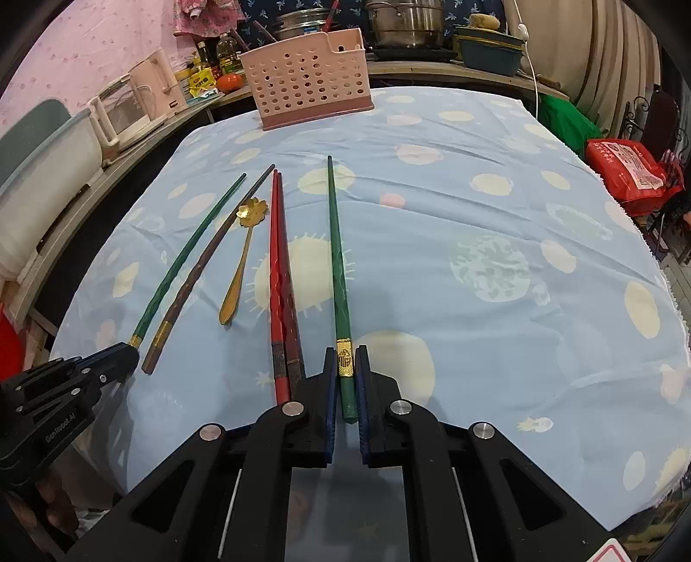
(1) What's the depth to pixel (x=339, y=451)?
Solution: About 102 millimeters
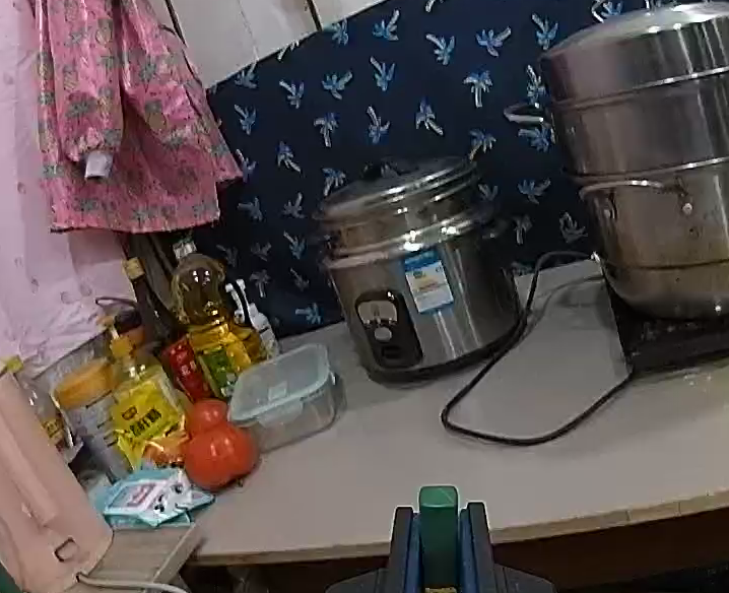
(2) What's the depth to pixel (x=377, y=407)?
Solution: About 815 millimeters
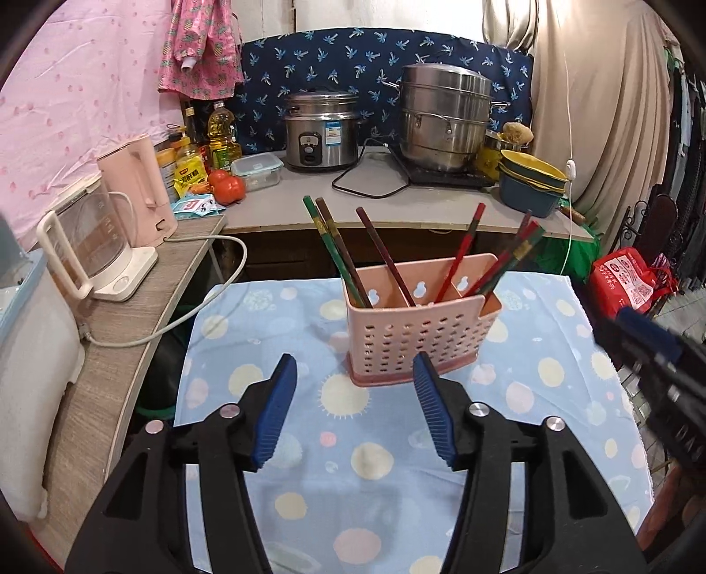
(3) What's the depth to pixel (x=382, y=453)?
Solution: About 267 millimeters
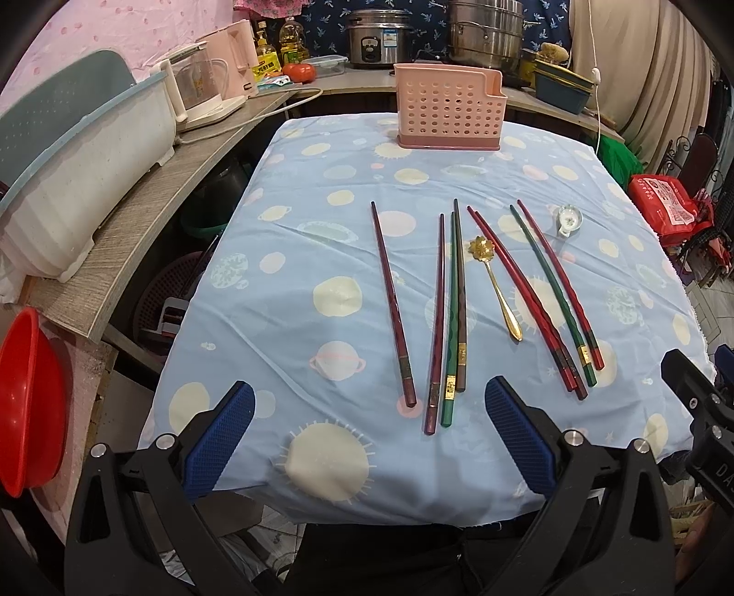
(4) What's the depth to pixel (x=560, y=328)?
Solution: About 219 millimeters
